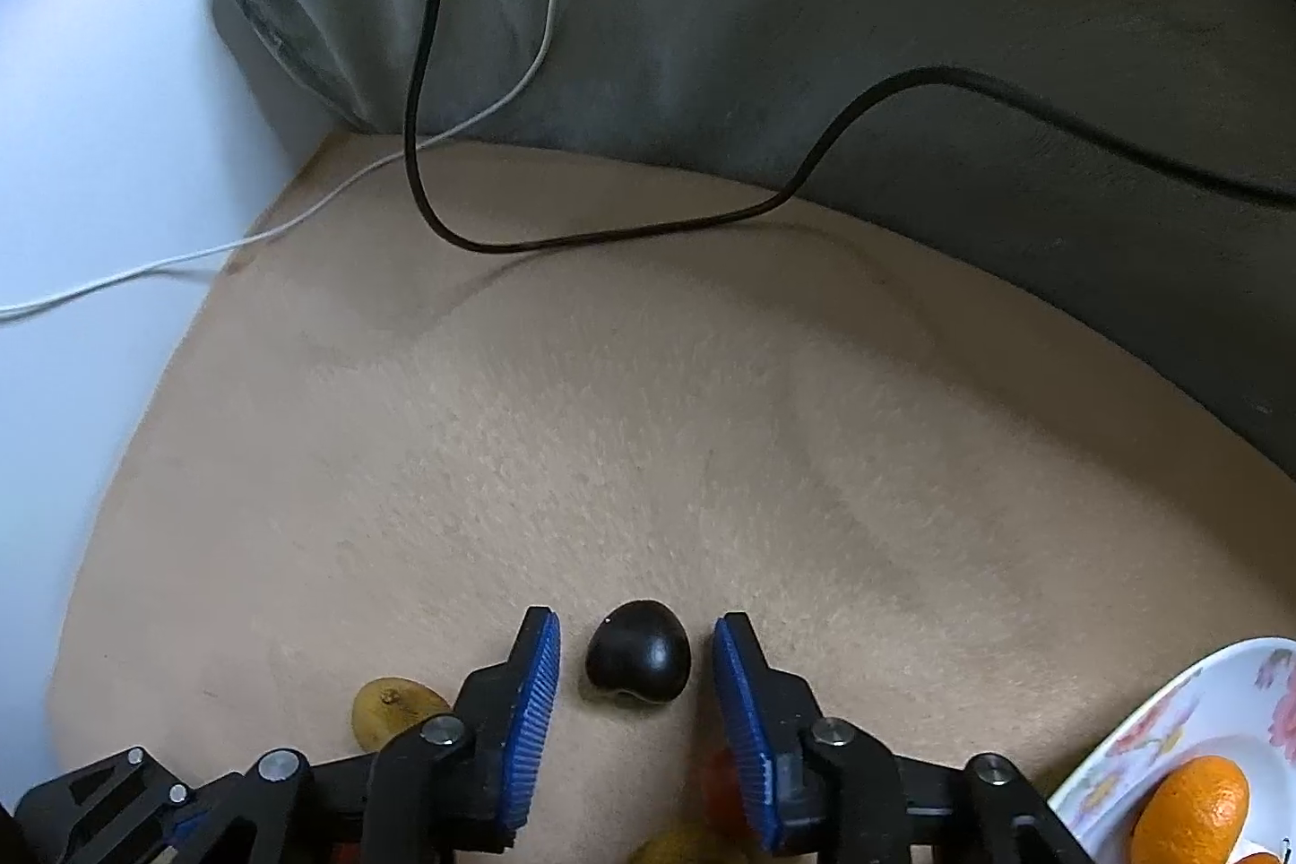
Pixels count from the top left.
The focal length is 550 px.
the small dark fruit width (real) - 0.022 metres.
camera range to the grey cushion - 0.111 metres.
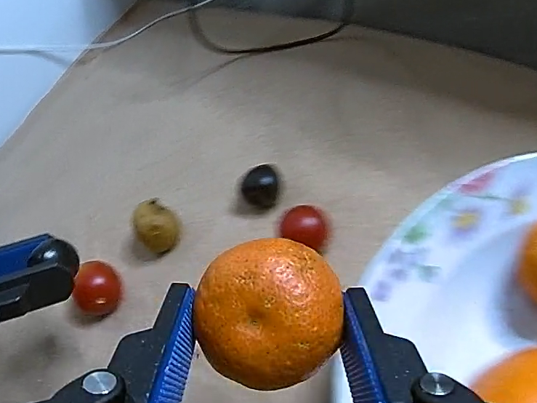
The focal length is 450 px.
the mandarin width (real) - 0.037 metres.
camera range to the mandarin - 0.101 metres.
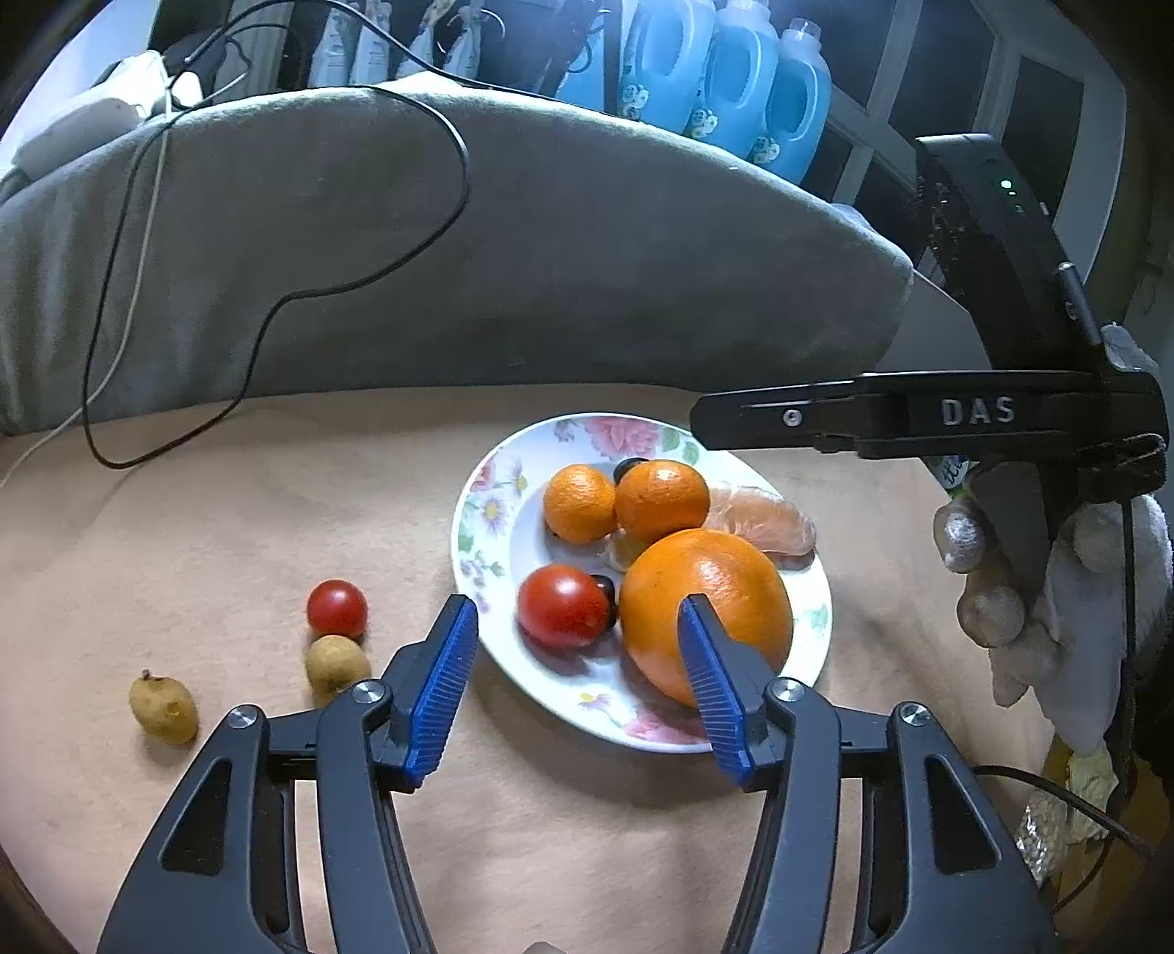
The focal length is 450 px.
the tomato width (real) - 0.035 metres.
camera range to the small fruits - 0.147 metres.
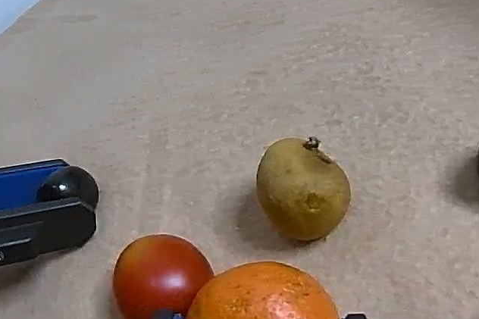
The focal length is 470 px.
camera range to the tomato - 0.124 metres.
